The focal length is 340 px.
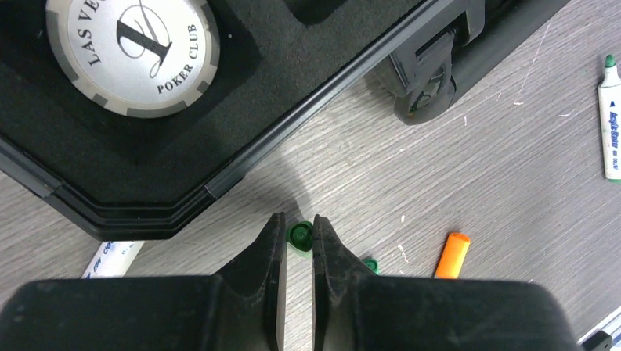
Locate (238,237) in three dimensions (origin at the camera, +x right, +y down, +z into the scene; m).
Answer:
(-0.033, 0.028, 0.152)

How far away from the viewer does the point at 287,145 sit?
146 millimetres

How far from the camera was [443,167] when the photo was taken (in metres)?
0.190

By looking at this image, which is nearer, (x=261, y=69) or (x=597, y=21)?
(x=261, y=69)

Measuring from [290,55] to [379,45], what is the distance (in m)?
0.025

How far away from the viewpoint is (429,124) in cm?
17.5

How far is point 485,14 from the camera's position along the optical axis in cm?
14.5

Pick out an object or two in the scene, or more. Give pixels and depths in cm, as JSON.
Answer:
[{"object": "orange cap", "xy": [451, 255], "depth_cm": 21.0}, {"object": "green pen cap", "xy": [300, 235], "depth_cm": 15.8}]

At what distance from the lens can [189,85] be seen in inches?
3.64

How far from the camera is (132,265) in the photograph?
136 millimetres

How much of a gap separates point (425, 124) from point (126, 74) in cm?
13.8

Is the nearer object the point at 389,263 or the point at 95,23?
the point at 95,23

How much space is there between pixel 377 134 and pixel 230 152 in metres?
0.096

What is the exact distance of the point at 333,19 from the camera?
8.4 centimetres

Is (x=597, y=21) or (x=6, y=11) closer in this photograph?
(x=6, y=11)

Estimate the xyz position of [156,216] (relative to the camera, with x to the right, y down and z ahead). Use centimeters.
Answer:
(-3.8, 1.0, 8.2)

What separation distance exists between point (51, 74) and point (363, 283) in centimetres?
8.4

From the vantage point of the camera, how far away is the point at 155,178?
0.262 ft
